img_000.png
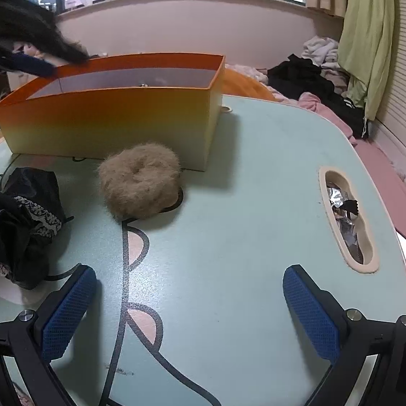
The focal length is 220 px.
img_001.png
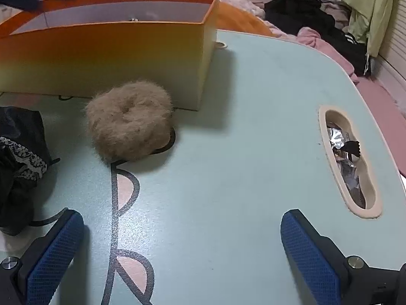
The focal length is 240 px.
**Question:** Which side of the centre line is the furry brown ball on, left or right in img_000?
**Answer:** Left

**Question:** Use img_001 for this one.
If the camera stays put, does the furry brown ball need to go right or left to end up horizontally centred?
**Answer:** Right

